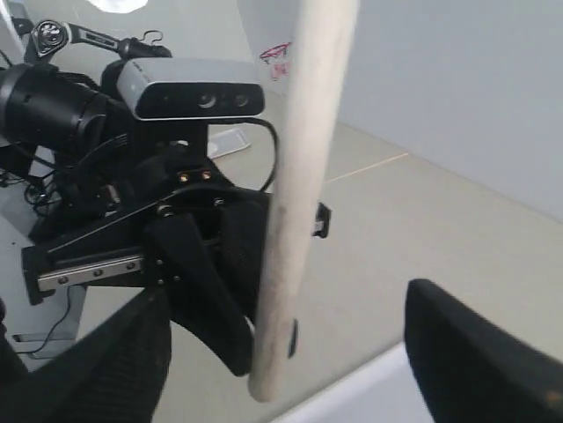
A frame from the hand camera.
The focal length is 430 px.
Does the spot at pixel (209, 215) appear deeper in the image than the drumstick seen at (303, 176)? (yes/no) yes
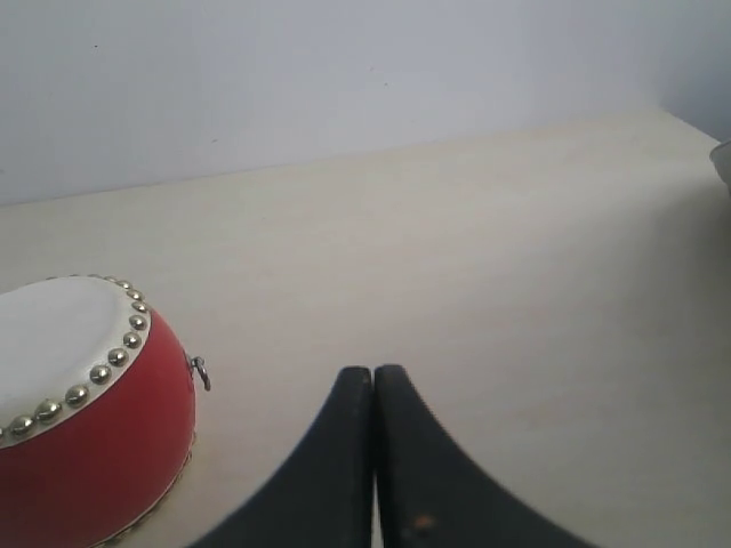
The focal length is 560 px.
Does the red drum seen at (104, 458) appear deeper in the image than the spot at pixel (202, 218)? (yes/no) no
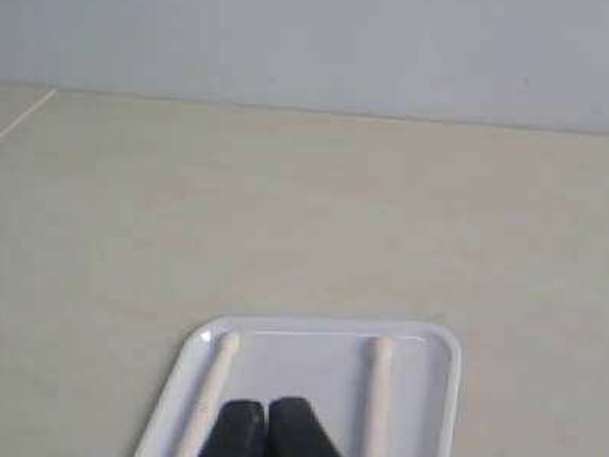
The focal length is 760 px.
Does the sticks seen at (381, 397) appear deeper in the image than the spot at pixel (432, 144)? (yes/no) no
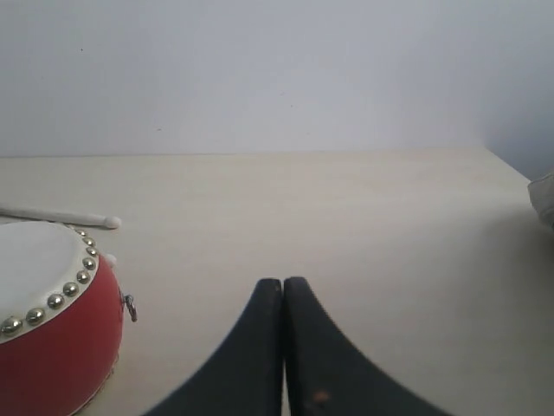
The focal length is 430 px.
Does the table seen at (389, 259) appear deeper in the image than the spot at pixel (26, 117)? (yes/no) no
